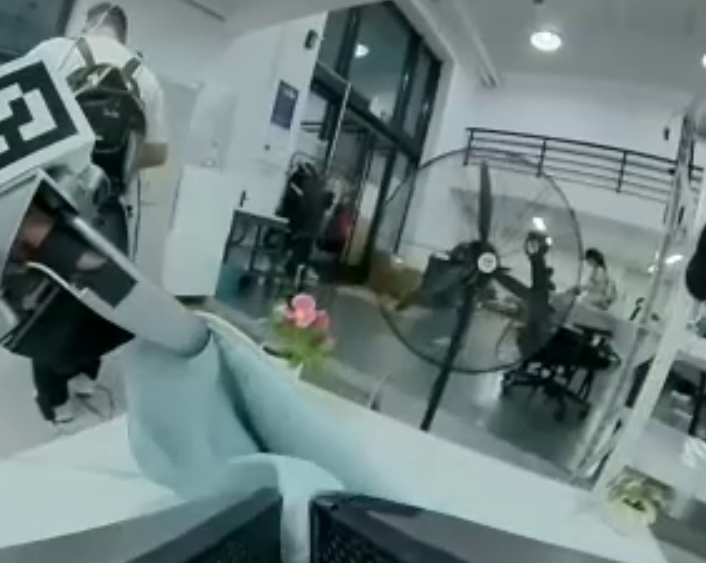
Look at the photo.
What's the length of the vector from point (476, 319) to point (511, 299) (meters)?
Roughly 0.15 metres.
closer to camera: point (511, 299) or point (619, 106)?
Point (511, 299).
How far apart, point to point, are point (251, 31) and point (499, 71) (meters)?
Roughly 5.68 metres.
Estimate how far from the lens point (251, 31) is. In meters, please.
Roughly 2.94 metres.
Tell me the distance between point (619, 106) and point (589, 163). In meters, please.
Roughly 1.11 metres.
